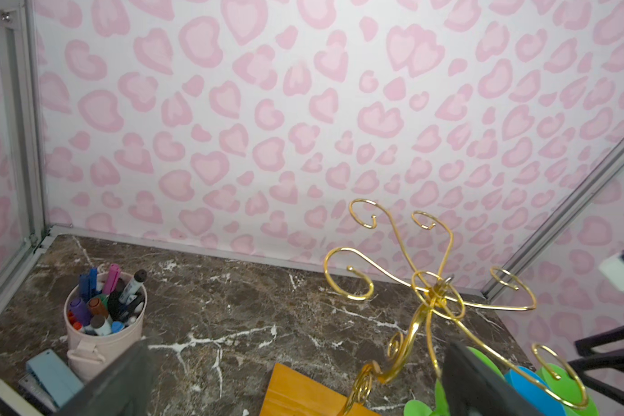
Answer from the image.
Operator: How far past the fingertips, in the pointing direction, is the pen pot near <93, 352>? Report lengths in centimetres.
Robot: 18.8 cm along the approach axis.
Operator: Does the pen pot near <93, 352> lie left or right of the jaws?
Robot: Left, I think.
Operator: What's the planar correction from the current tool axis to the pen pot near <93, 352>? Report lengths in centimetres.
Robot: Move the gripper 24.2 cm left and 24.9 cm down.
